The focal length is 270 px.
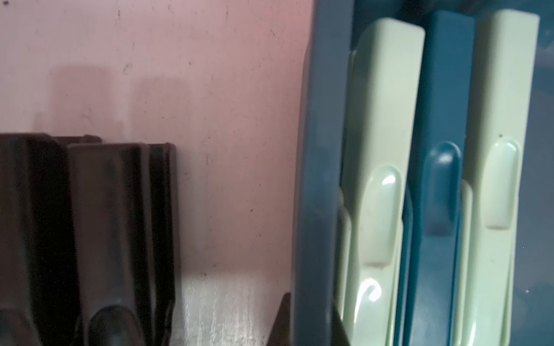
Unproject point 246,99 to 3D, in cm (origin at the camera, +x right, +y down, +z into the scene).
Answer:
(-1.3, -3.2, 12.1)

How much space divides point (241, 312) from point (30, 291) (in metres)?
0.076

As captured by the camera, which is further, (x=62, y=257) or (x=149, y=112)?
(x=149, y=112)

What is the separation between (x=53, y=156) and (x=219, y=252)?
6.9cm

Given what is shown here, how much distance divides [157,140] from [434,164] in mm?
115

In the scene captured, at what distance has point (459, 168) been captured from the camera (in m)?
0.104

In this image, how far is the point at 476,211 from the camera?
107 millimetres

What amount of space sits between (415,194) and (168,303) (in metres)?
0.103

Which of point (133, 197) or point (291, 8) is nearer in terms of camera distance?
point (133, 197)

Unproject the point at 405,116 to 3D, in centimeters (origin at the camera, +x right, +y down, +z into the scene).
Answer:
(4.9, -2.0, 9.6)

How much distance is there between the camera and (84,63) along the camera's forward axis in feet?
0.364

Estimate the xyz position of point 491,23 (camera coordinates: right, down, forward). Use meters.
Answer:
(0.088, -0.057, 0.099)

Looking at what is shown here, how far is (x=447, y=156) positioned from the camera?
4.02 inches

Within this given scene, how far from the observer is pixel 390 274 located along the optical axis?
0.337 ft

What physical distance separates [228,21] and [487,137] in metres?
0.121

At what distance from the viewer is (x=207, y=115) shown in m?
0.119

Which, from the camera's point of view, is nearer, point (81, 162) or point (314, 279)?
point (314, 279)

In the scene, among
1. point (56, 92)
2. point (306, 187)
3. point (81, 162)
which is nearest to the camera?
point (306, 187)

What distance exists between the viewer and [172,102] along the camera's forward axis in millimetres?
117

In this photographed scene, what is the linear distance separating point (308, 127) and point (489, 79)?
0.094 metres

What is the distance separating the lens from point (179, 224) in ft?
0.398

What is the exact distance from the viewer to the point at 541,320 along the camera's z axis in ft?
0.473

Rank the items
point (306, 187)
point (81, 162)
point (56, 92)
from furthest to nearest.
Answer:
point (56, 92) → point (81, 162) → point (306, 187)
